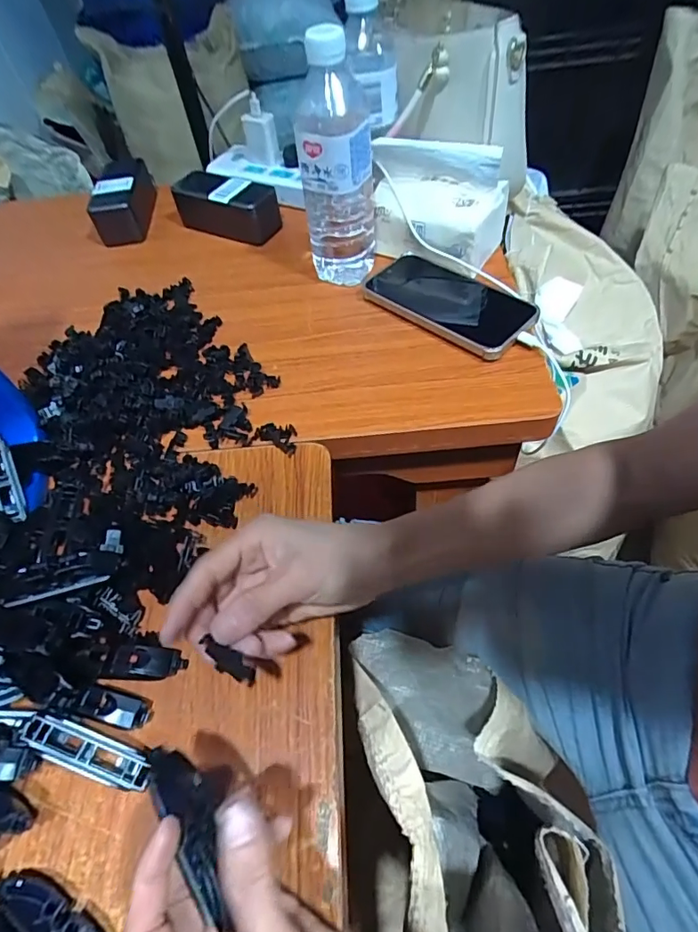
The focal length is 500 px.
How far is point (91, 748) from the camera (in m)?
0.28
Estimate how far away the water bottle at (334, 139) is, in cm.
47.1
